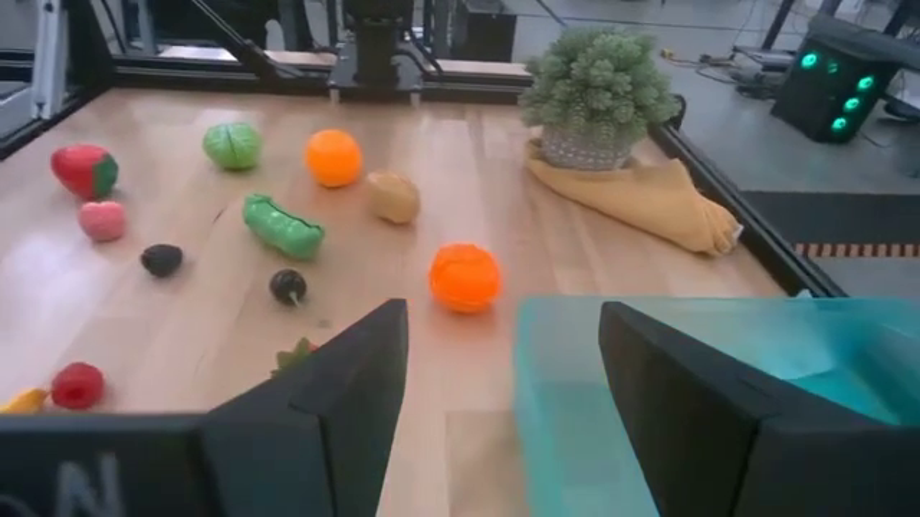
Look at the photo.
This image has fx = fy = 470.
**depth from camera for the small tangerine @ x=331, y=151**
Around 0.44 m

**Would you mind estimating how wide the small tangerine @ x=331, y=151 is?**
Around 0.05 m

